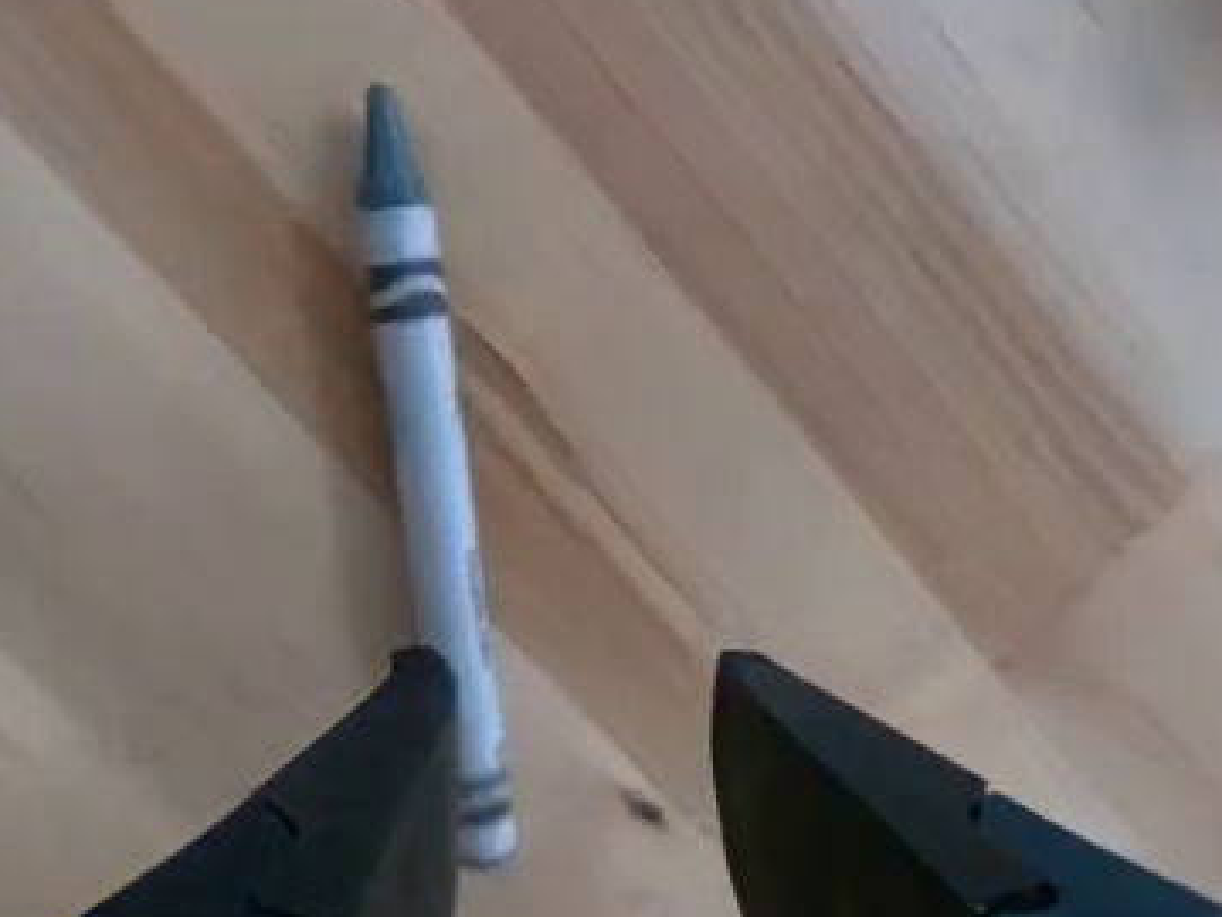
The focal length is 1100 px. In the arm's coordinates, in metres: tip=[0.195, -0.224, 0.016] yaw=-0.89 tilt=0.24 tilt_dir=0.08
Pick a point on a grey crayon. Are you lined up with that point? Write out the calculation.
Grey crayon: at (426, 460)
Going straight down, the gripper lands at: (554, 621)
Error right in the picture ≈ -0.016 m
Error up in the picture ≈ 0.022 m
Picture right, in the arm's axes = (cos(yaw), sin(yaw)) = (cos(-0.89), sin(-0.89)) = (0.629, -0.777)
Picture up, in the arm's axes = (-sin(yaw), cos(yaw)) = (0.777, 0.629)
Move = error right · picture right + error up · picture up = -0.016 · (0.629, -0.777) + 0.022 · (0.777, 0.629) = (0.007, 0.026) m
Target = tip + move = (0.195, -0.224) + (0.007, 0.026) = (0.202, -0.198) m
Distance to move = √(0.007² + 0.026²) = 0.027 m
Lined up (within 0.02 m)? 0.027 ≥ 0.02, so no
